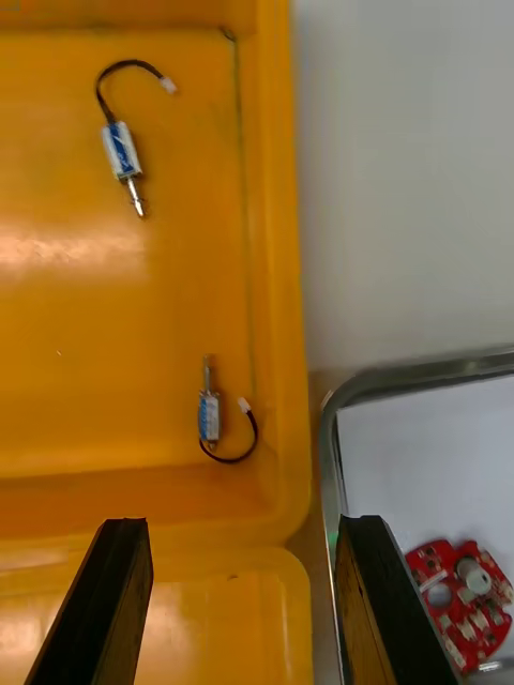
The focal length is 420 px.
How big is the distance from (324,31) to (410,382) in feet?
0.740

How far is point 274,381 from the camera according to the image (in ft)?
0.684

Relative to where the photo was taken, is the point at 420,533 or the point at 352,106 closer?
the point at 352,106

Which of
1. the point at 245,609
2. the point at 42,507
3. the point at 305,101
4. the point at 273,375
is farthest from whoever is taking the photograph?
the point at 245,609

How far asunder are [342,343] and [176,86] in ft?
0.624

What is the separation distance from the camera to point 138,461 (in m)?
0.273

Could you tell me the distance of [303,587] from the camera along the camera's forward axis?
0.220 meters

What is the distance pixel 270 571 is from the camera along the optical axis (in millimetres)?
217

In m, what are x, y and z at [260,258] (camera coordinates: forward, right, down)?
(0.226, 0.007, -0.040)

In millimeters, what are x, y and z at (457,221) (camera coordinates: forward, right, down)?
(278, 140, -74)

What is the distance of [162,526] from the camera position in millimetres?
211

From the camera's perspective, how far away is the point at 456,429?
0.289m

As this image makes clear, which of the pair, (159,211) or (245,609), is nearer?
(159,211)

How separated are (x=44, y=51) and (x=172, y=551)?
0.289 meters

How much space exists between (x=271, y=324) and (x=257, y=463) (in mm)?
108

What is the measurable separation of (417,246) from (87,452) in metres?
0.253

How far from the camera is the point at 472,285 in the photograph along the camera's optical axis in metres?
0.283

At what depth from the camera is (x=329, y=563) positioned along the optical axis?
280 mm

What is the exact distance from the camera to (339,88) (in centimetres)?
26.3

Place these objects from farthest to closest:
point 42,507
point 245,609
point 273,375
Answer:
1. point 245,609
2. point 42,507
3. point 273,375

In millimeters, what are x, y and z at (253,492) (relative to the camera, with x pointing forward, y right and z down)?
(238, 4, 91)

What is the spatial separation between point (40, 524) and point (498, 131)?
0.366 meters
